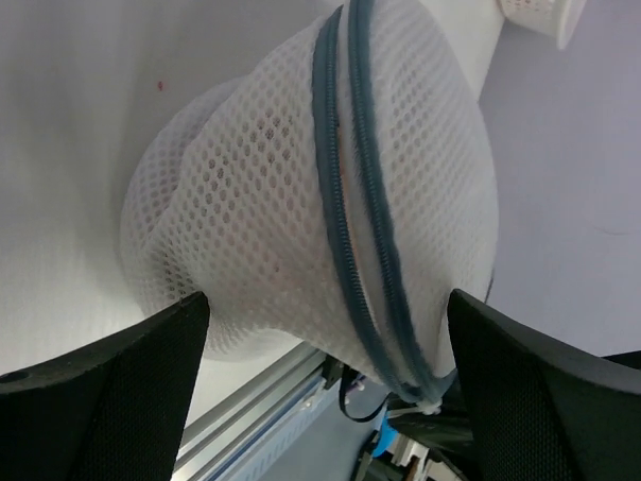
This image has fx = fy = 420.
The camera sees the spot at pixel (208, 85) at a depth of 7 inches.
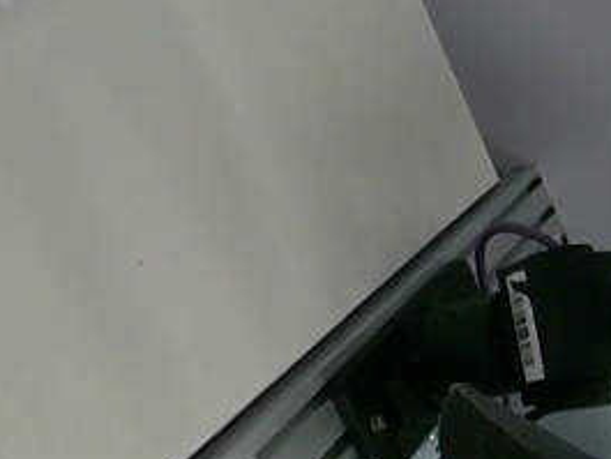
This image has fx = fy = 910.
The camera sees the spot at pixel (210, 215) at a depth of 19 inches.
